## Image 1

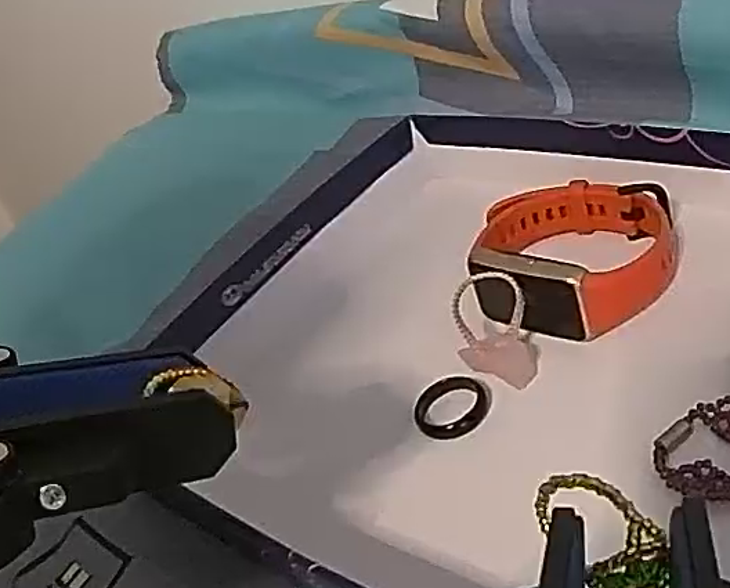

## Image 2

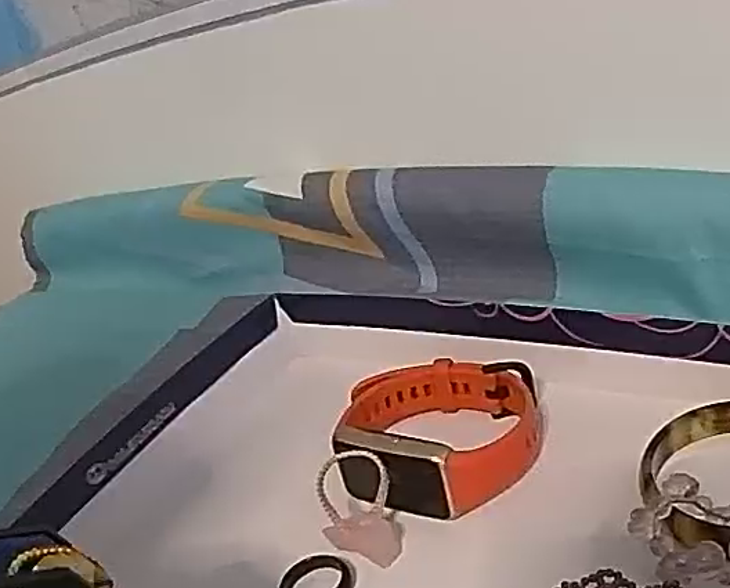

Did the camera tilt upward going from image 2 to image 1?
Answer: No
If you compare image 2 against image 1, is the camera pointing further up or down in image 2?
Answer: Up
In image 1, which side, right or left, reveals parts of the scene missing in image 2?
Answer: Left
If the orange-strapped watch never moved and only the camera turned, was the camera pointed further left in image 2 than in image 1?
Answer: No
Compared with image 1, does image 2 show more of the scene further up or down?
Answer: Up
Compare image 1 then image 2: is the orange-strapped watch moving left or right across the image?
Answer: Left
